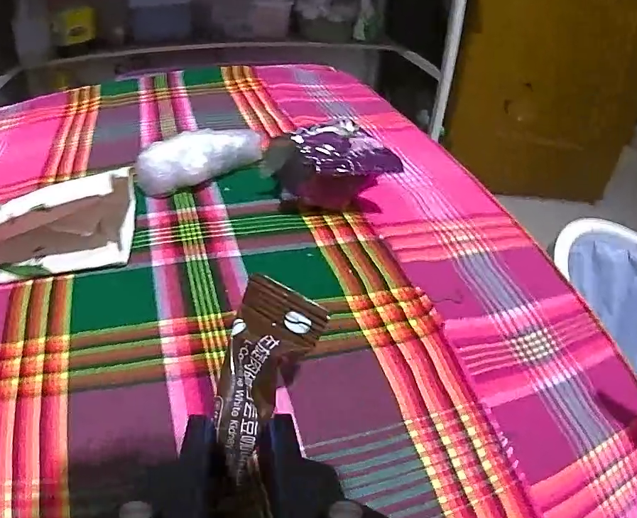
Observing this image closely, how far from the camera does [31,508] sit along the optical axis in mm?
95

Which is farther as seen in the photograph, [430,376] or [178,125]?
[178,125]

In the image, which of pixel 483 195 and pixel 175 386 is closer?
pixel 175 386

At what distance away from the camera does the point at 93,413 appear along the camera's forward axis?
0.411 ft

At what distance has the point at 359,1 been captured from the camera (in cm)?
100.1

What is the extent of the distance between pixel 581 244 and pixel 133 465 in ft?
1.171

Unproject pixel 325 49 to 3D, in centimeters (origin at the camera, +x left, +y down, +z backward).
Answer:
(-3.9, -58.0, -111.3)

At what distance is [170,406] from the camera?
13.3 cm

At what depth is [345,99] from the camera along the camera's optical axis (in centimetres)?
36.5

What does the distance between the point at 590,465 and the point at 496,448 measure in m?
0.046

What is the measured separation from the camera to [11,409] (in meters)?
0.119

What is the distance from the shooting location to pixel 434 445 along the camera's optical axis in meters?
0.135

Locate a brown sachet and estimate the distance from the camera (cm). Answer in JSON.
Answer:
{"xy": [259, 358], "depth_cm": 11.9}

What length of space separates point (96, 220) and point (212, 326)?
0.071 metres

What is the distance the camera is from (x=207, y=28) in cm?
96.8

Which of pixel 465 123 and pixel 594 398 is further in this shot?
pixel 465 123

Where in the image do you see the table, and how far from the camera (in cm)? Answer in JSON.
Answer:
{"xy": [497, 273], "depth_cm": 21.0}

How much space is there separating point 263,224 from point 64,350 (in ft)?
0.362

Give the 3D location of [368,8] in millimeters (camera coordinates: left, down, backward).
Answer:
(-156, -661, -1017)
